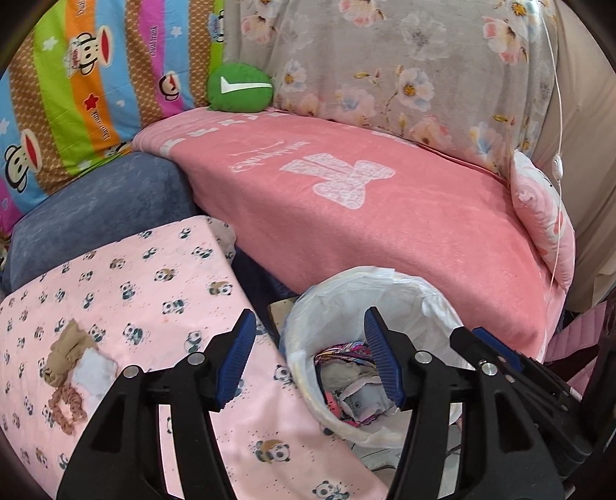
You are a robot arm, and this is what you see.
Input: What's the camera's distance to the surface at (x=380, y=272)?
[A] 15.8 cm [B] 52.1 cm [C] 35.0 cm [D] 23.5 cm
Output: C
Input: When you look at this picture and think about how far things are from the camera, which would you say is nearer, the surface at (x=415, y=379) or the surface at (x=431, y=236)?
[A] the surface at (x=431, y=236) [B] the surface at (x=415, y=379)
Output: B
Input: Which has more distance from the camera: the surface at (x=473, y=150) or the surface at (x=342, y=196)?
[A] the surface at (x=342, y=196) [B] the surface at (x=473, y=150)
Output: B
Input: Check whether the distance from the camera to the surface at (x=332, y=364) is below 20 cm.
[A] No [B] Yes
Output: A
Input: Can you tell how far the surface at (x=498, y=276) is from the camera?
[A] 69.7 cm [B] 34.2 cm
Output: B
